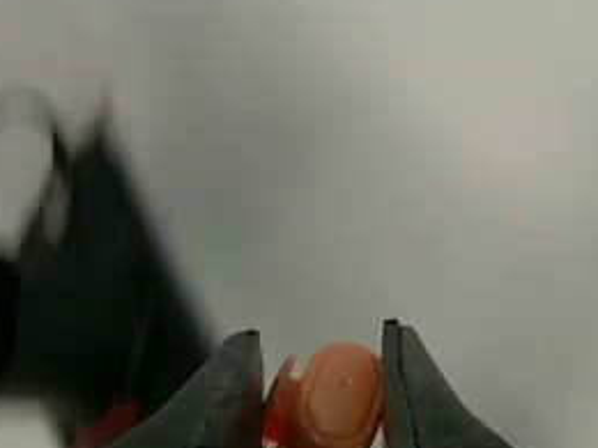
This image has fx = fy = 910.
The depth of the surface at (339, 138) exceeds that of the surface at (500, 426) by 6.8 centimeters.
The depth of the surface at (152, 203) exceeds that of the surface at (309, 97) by 5.6 centimeters.
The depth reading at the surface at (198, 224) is 35.8 centimeters.
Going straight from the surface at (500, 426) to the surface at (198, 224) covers 15.7 centimeters.
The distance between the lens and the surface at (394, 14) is 30.6 centimeters.
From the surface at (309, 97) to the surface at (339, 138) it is 2.5 centimeters.
